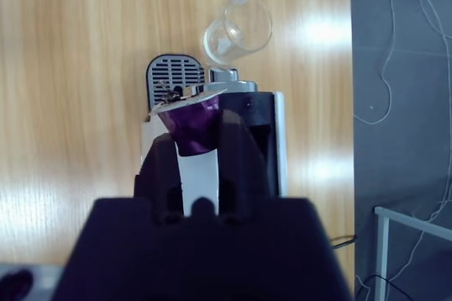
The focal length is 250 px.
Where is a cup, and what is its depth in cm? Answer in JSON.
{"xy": [241, 31], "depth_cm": 39.7}
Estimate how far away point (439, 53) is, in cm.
180.5
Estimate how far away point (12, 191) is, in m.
0.313
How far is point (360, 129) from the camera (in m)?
1.551
